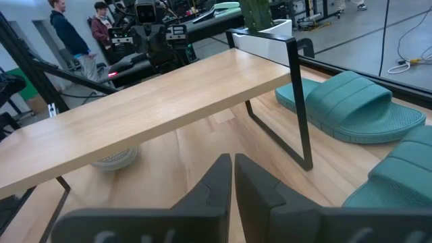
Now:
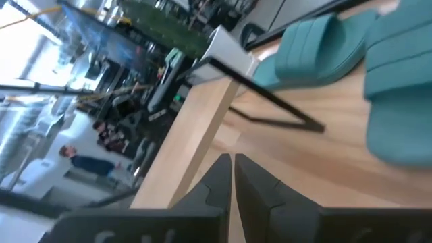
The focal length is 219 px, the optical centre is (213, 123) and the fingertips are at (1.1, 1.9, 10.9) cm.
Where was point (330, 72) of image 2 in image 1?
[349, 132]
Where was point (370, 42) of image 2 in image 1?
[412, 137]
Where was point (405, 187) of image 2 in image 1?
out of view
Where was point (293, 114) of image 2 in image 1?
[301, 143]
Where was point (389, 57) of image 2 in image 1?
[418, 160]
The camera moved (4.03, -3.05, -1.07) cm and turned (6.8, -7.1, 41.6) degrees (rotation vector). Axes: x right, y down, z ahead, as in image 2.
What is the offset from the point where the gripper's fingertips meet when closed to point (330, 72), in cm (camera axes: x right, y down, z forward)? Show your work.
Same point in image 1: (349, 132)
Lens distortion: small
With the camera's turn undone = (349, 132) rotated by (-6.8, 7.1, -41.6) degrees = (363, 48)
Parallax in x = 363 − 330 = 33 px
Pixels from centre = 363 − 213 = 150 px
Depth = (focal length × move right − pixels from centre × move ahead) / parallax = (219 × 4.03 − 150 × (-1.07)) / 33 = (882.57 − (-160.5)) / 33 = 1043.07 / 33 = 31.6 cm
Right of the camera = (x − centre x) × depth / focal length = (330 − 213) × 31.6 / 219 = 16.9 cm
Down from the camera = (y − centre y) × depth / focal length = (72 − 123) × 31.6 / 219 = -7.4 cm
Offset = (right, down, depth) − fingertips = (16.9, -7.4, 31.6) − (1.1, 1.9, 10.9) = (15.8, -9.3, 20.7) cm
Between the fingers? no
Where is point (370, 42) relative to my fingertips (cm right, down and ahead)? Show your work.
Same point in image 1: (412, 137)
Lens distortion: small
With the camera's turn undone = (412, 137) rotated by (-6.8, 7.1, -41.6) degrees = (422, 4)
Parallax in x = 422 − 370 = 52 px
Pixels from centre = 422 − 213 = 209 px
Depth = (focal length × move right − pixels from centre × move ahead) / parallax = (219 × 4.03 − 209 × (-1.07)) / 52 = (882.57 − (-223.63)) / 52 = 1106.2 / 52 = 21.3 cm
Right of the camera ≈ 15.4 cm
Down from the camera ≈ -8.0 cm
Offset = (right, down, depth) − fingertips = (15.4, -8.0, 21.3) − (1.1, 1.9, 10.9) = (14.3, -9.9, 10.4) cm
Between the fingers? no
